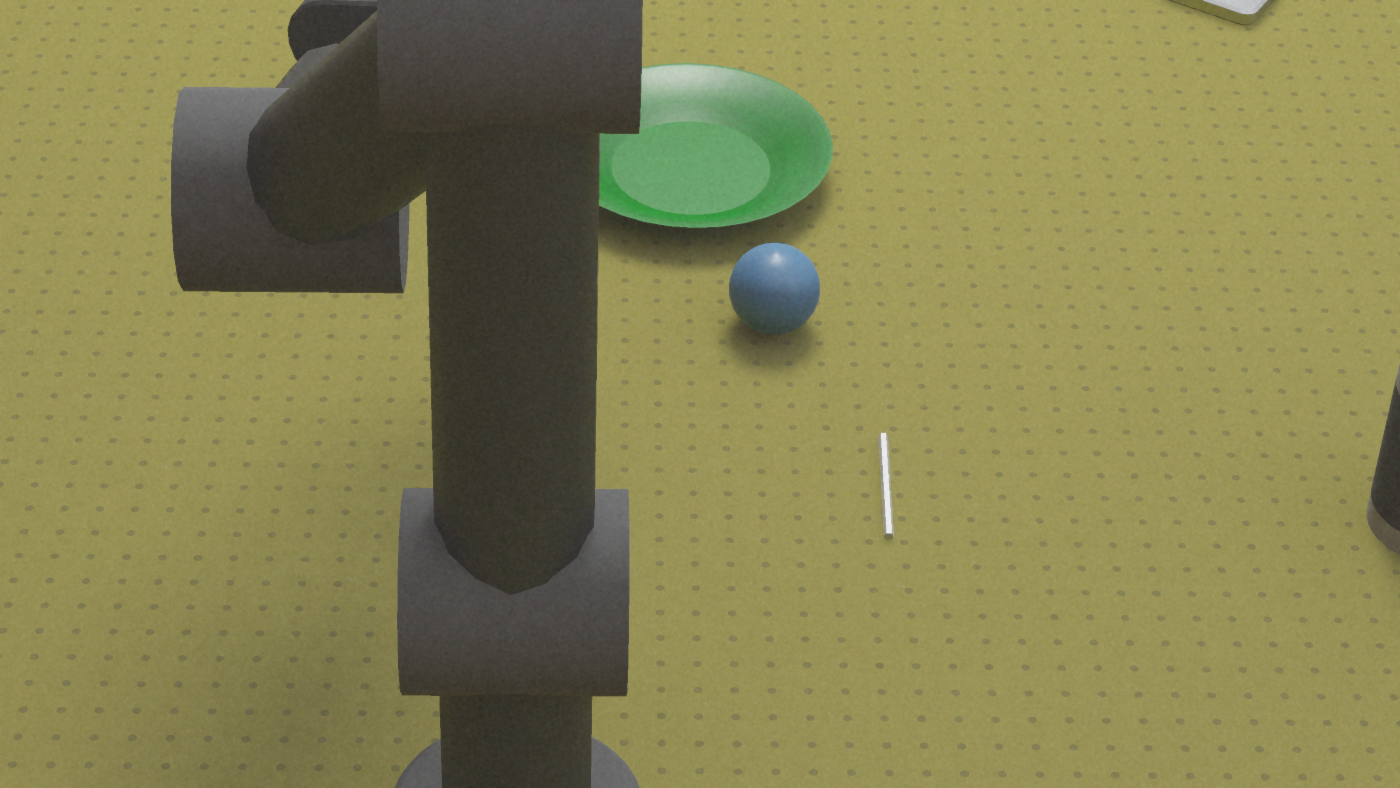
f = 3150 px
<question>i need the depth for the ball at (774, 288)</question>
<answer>1.77 m.</answer>
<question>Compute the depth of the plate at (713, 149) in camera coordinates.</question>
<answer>1.94 m.</answer>
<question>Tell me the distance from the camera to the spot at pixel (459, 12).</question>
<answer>1.17 m.</answer>
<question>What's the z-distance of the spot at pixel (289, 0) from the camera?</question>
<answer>2.06 m.</answer>
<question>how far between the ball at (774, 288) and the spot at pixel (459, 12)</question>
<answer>0.62 m.</answer>
